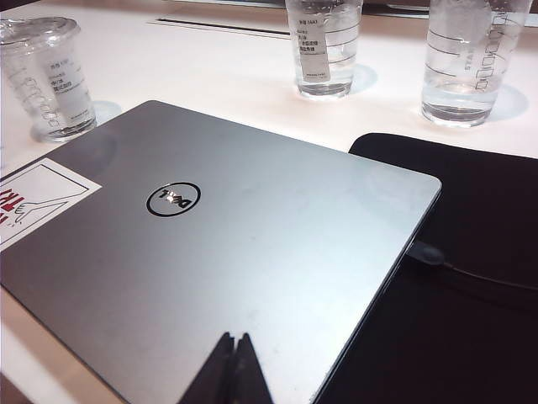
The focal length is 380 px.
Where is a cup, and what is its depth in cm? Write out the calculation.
Location: (42, 69)
Edge pixels: (35, 19), (57, 140)
Size in the image = √((57 − 35)² + (140 − 19)²) = 123 px
Actual size ≈ 12.0 cm
Depth = focal length × actual size ÷ size in the image = 380 × 12.0 ÷ 123 = 37.1 cm
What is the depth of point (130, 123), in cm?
38.7
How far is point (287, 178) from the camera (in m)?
0.29
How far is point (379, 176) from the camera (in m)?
0.28
